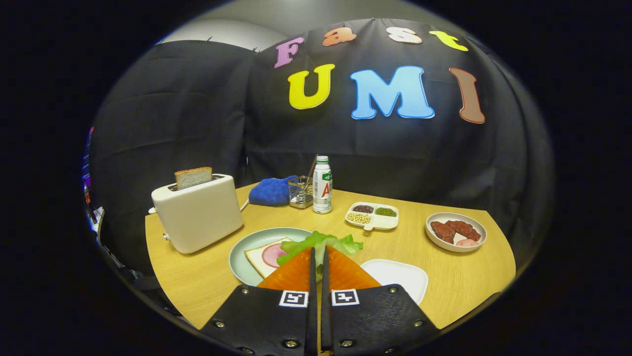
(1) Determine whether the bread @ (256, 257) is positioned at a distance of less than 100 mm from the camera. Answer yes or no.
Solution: No
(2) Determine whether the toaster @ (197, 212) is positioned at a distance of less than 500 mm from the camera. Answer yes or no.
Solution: Yes
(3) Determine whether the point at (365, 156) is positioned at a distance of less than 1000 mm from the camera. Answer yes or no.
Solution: Yes
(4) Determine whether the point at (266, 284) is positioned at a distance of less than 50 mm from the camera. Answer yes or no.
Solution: No
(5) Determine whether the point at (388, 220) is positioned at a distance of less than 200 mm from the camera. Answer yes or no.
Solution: No
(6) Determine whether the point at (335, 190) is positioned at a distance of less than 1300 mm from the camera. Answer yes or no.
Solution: Yes
